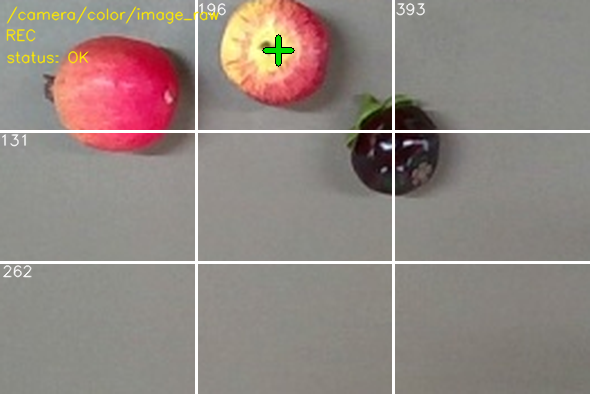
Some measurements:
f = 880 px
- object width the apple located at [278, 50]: 6.7 cm
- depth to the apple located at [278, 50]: 54.3 cm
